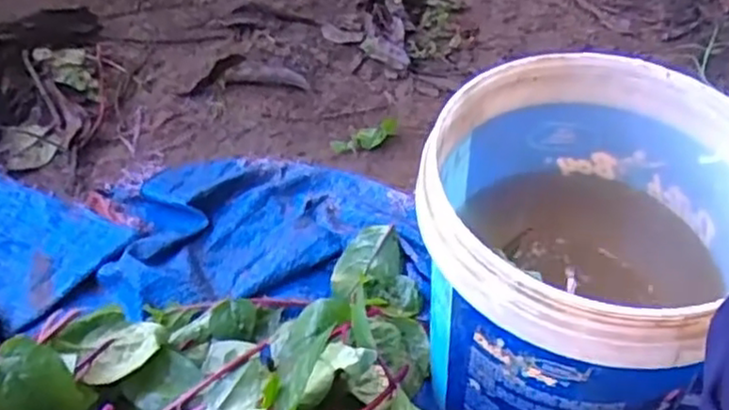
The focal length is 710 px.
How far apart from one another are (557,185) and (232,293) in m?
0.39

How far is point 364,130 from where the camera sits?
104.5 cm

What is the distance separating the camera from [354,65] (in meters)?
1.15

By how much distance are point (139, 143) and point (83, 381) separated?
17.28 inches

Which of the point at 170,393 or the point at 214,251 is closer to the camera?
the point at 170,393

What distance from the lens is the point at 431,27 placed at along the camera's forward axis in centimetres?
116.2

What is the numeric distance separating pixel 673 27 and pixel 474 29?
1.144 feet

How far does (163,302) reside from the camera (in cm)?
81.0

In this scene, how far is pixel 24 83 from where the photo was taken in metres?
1.05

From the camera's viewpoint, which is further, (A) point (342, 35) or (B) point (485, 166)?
(A) point (342, 35)

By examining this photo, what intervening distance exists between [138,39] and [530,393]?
0.92 meters

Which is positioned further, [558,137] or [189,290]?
[189,290]

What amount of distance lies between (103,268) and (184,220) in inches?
4.65

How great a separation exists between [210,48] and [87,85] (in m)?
0.19

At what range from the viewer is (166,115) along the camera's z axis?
1060 millimetres

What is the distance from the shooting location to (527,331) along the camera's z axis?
0.48 m

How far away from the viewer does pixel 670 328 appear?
1.485ft

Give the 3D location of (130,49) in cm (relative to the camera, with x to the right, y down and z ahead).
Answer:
(-38.0, -25.6, 118.8)

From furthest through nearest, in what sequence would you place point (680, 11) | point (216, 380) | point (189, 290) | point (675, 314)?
1. point (680, 11)
2. point (189, 290)
3. point (216, 380)
4. point (675, 314)

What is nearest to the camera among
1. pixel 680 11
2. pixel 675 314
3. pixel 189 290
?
pixel 675 314

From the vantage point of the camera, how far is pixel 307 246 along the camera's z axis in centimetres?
86.7

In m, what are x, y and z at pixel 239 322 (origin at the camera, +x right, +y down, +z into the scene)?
(-0.135, 0.127, 0.792)

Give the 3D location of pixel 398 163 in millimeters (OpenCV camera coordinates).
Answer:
(48, -58, 970)
